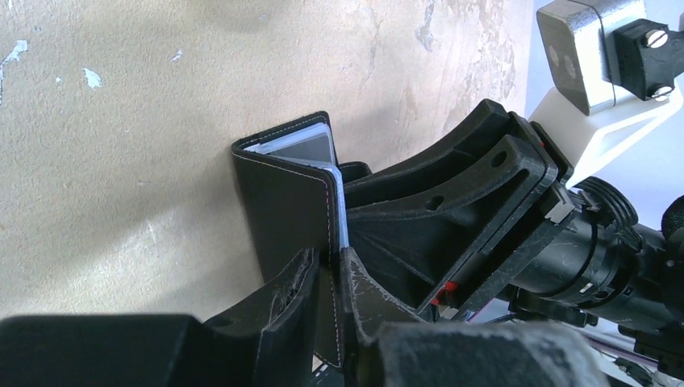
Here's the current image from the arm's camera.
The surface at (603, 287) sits 0.168 metres from the camera.
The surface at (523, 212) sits 0.142 metres from the camera.
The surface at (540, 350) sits 0.031 metres from the camera.
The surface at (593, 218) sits 0.167 metres from the camera.
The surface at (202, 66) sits 0.168 metres from the camera.
